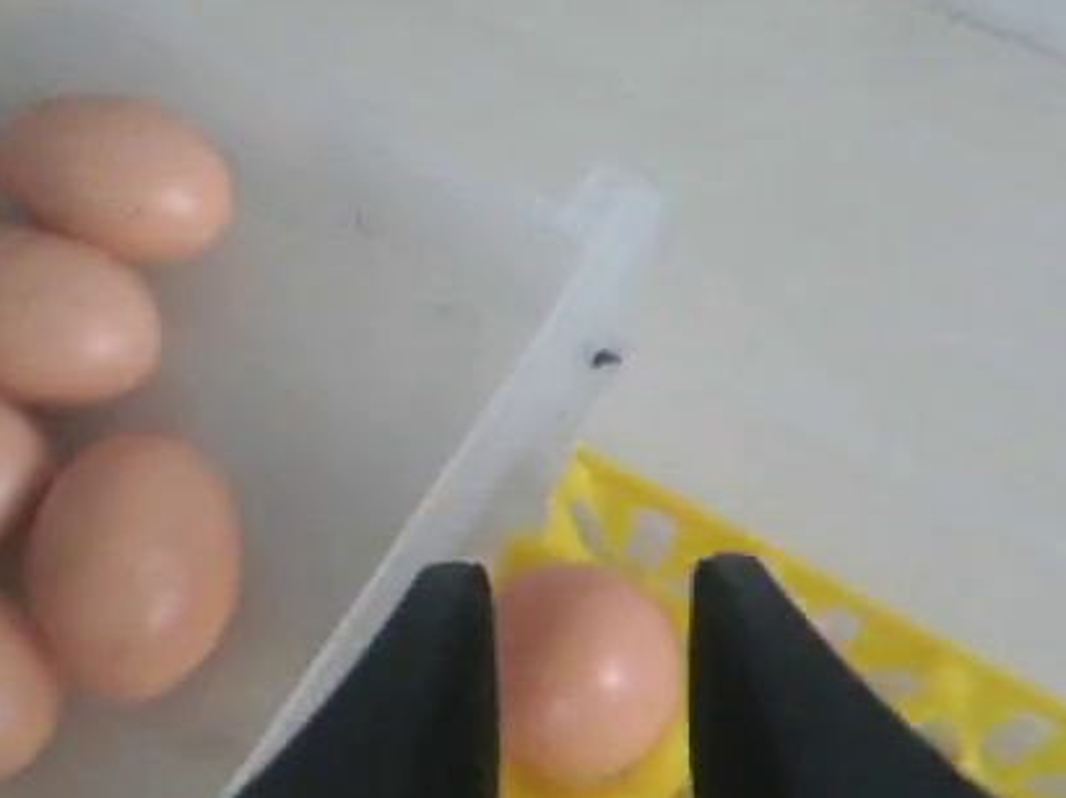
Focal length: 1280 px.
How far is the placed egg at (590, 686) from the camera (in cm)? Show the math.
True size ≈ 4.2 cm
Endpoints: (590, 565), (590, 788)
Apparent size = 788 − 565 = 223 px
Depth = focal length × true size ÷ apparent size = 1280 × 4.2 ÷ 223 = 24.1 cm
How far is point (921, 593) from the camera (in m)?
0.33
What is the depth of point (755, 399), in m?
0.35
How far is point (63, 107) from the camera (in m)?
0.31
